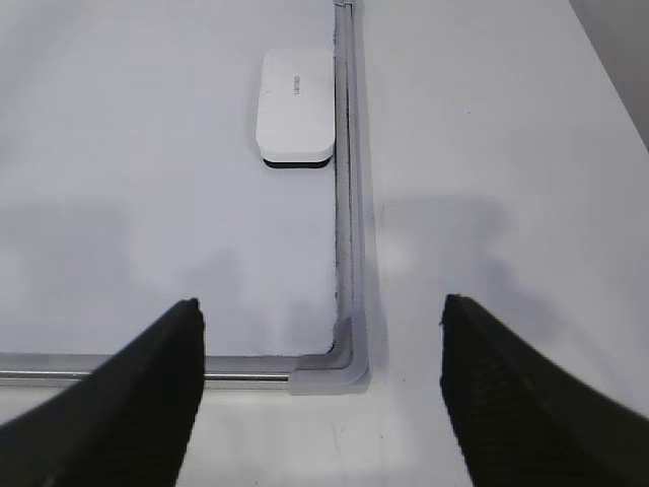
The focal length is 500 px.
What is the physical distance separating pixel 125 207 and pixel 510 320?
0.29 metres

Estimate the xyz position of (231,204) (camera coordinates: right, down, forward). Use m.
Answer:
(-0.073, -0.016, 0.382)

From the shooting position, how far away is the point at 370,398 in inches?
11.93

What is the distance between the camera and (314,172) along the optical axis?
1.310 feet

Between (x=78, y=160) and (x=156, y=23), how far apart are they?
0.657ft

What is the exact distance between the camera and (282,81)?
1.422 feet

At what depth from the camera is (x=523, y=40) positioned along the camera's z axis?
0.51 meters

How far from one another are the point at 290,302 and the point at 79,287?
14.3 cm

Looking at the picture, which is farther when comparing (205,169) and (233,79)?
(233,79)

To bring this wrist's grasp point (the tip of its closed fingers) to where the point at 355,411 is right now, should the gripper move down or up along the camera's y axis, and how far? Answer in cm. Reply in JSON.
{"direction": "down", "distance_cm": 8.6}

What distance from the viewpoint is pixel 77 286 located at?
1.110ft

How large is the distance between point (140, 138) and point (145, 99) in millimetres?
50

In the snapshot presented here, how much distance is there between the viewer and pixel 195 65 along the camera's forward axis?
484 millimetres

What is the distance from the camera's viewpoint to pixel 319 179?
396 mm

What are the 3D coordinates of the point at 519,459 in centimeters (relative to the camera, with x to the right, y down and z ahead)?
(3.1, 3.8, 8.1)

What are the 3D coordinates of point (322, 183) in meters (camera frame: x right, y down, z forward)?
(-0.003, -0.033, 0.394)

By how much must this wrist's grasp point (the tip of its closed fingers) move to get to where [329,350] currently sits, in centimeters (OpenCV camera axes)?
(0.3, 5.3, 19.1)

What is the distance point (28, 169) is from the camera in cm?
40.1

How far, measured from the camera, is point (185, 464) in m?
0.28

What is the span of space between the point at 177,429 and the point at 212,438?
20.8 cm

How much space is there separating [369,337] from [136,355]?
0.25m

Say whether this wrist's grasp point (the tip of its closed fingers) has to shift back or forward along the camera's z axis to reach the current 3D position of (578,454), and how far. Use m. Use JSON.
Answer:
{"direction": "back", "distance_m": 0.058}

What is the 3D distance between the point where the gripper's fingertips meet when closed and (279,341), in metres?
0.20

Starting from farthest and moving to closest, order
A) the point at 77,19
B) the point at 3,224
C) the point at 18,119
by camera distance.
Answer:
the point at 77,19
the point at 18,119
the point at 3,224

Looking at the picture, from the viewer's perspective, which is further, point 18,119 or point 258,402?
point 18,119

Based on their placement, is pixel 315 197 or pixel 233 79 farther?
pixel 233 79

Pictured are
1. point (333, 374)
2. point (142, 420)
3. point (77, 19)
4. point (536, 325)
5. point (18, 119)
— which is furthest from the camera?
point (77, 19)
